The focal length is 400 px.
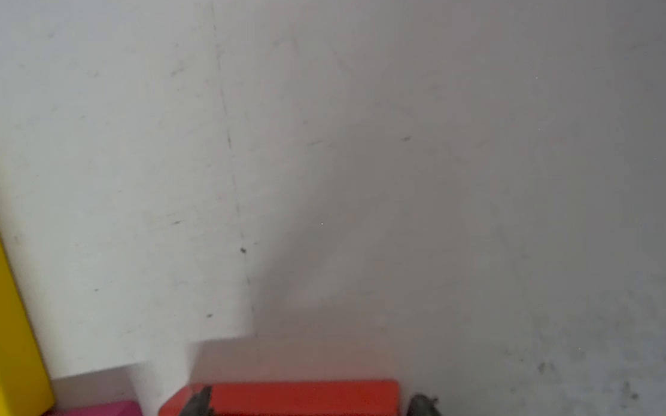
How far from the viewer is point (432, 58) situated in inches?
3.73

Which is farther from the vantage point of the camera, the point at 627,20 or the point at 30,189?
the point at 30,189

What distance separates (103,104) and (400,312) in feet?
0.315

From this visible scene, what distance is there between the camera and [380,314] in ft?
0.344

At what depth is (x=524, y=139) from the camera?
9.5cm

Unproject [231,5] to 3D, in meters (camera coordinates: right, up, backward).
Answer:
(-0.026, 0.048, -0.098)

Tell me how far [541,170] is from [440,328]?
0.137 ft

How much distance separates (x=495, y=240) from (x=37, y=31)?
134 mm

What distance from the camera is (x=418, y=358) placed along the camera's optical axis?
0.106 meters

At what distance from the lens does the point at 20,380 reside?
114mm

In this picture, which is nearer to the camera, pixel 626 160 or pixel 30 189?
pixel 626 160

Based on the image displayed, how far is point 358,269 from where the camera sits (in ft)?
0.339

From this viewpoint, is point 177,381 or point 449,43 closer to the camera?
point 449,43

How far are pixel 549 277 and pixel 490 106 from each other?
3.9 centimetres

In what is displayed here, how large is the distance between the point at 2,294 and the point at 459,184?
0.133m

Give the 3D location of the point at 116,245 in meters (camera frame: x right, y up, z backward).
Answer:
(-0.063, -0.010, -0.111)

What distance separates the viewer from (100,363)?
0.390ft

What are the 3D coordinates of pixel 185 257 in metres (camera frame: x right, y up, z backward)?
(-0.041, -0.013, -0.109)

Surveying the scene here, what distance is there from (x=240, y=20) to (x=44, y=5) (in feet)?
0.194

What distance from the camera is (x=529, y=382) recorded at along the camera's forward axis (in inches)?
4.05

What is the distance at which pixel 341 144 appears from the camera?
0.099m
